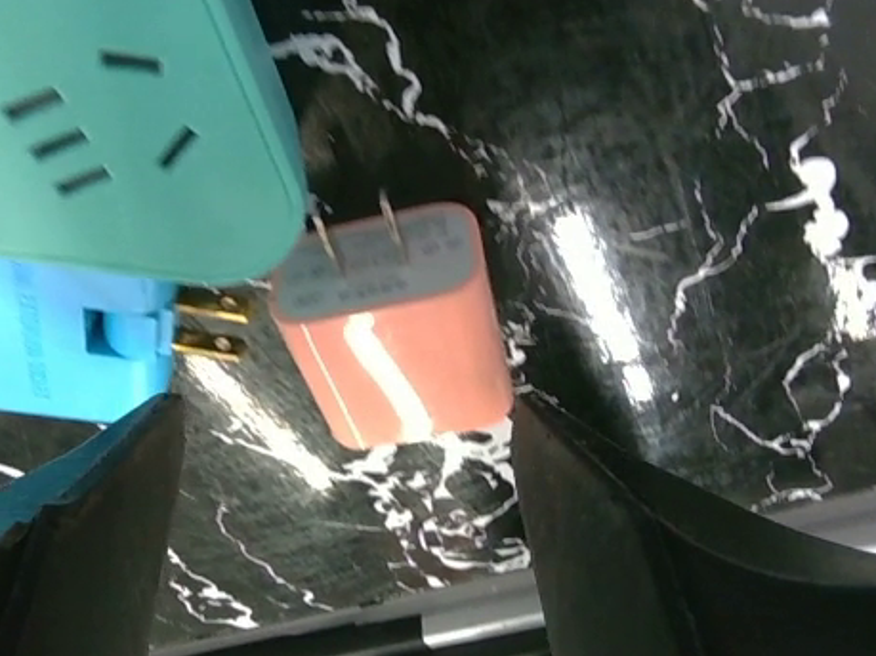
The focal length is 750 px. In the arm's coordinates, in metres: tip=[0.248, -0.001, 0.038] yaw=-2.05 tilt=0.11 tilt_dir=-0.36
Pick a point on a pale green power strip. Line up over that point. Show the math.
Pale green power strip: at (0, 50)
Where the gripper would land: (346, 394)
Gap right in the image ≈ -0.041 m
Gap up in the image ≈ 0.078 m
Image right, in the arm's axes = (cos(yaw), sin(yaw)) = (cos(-2.05), sin(-2.05)) = (-0.461, -0.887)
Image up, in the arm's axes = (-sin(yaw), cos(yaw)) = (0.887, -0.461)
Move = gap right × image right + gap up × image up = -0.041 × (-0.461, -0.887) + 0.078 × (0.887, -0.461) = (0.088, 0.000) m
Target = tip + move = (0.248, -0.001) + (0.088, 0.000) = (0.336, -0.001) m
Distance to move = √(0.088² + 0.000²) = 0.088 m
Already lined up (within 0.02 m)? 0.088 ≥ 0.02, so no
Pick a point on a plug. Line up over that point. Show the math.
Plug: at (382, 309)
Where the gripper would land: (346, 394)
Gap right in the image ≈ 0.007 m
Gap up in the image ≈ 0.024 m
Image right, in the arm's axes = (cos(yaw), sin(yaw)) = (cos(-2.05), sin(-2.05)) = (-0.461, -0.887)
Image up, in the arm's axes = (-sin(yaw), cos(yaw)) = (0.887, -0.461)
Move = gap right × image right + gap up × image up = 0.007 × (-0.461, -0.887) + 0.024 × (0.887, -0.461) = (0.018, -0.017) m
Target = tip + move = (0.248, -0.001) + (0.018, -0.017) = (0.266, -0.018) m
Distance to move = √(0.018² + (-0.017)²) = 0.025 m
Already lined up (within 0.02 m)? 0.025 ≥ 0.02, so no
